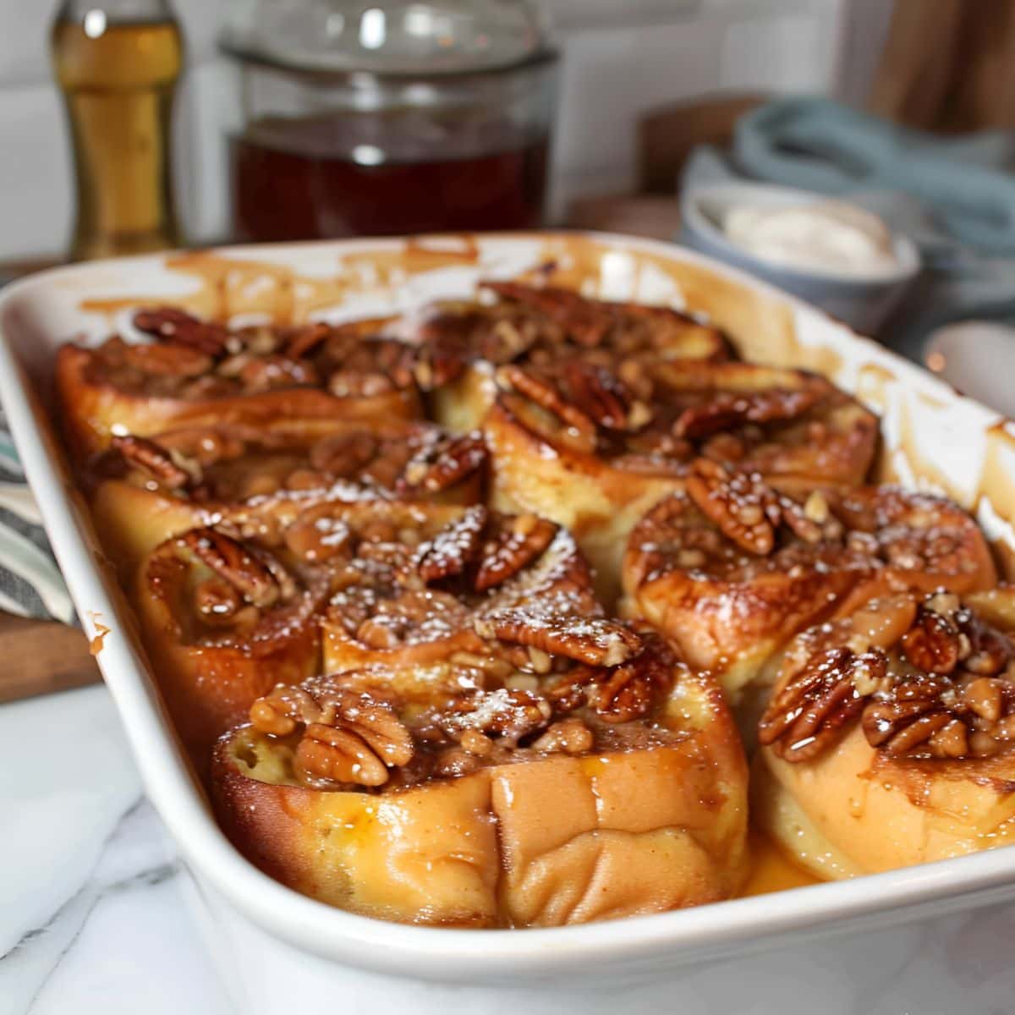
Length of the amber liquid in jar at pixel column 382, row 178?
About 13.1 cm
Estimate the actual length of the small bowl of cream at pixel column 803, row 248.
About 10.1 cm
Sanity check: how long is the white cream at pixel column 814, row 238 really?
About 7.2 cm
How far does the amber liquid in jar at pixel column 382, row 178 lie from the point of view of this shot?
About 85.8 cm
